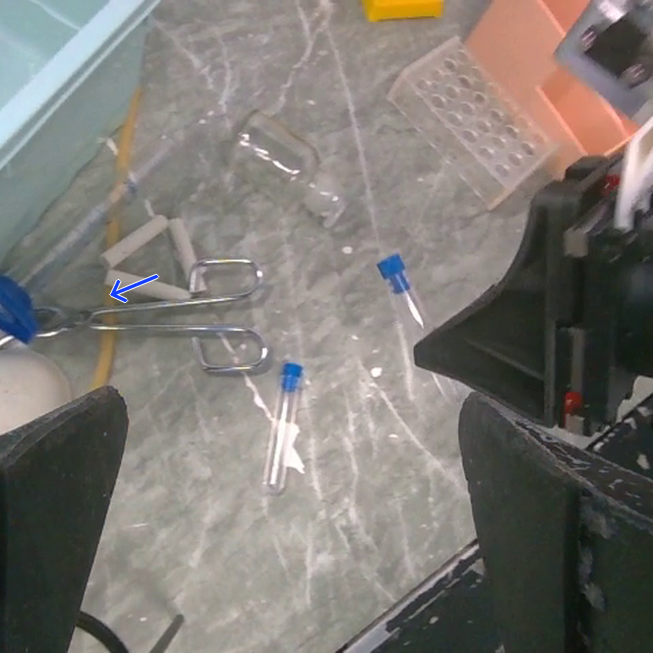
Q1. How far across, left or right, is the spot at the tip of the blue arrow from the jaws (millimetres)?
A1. That's 126 millimeters to the left.

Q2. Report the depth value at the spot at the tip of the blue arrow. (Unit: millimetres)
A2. About 379 millimeters.

